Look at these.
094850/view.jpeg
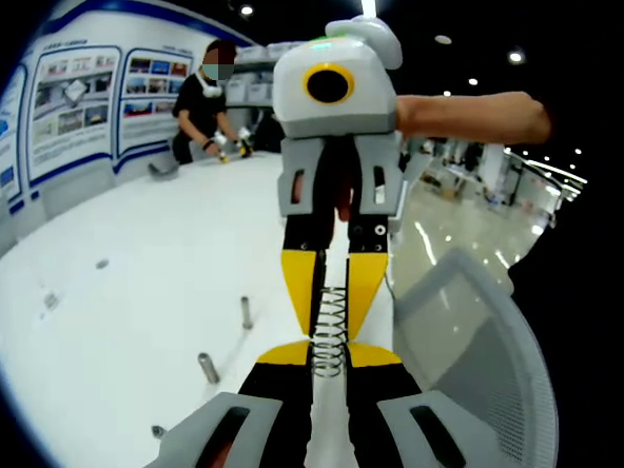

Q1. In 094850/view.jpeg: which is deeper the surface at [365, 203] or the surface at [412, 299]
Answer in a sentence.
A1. The surface at [412, 299], it's more distant.

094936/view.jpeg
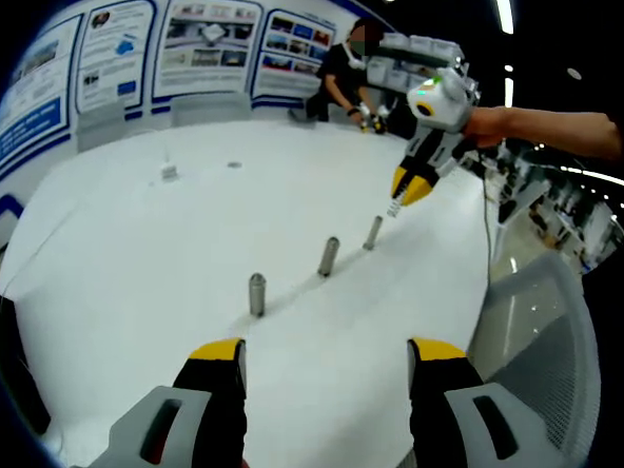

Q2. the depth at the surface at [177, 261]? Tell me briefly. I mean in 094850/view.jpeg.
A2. Somewhere near 406 millimetres.

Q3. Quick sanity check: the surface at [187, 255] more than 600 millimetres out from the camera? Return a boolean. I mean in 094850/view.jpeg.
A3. False

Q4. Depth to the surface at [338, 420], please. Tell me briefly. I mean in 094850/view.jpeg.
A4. Maybe 191 millimetres.

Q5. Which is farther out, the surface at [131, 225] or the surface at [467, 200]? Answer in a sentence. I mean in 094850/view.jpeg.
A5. The surface at [467, 200] is deeper.

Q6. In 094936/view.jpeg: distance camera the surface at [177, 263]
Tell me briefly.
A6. Around 250 millimetres.

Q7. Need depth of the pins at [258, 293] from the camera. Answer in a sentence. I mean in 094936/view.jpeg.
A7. The pins at [258, 293] sit about 196 millimetres away.

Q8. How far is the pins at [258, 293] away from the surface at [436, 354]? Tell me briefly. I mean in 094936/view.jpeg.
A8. Somewhere around 159 millimetres.

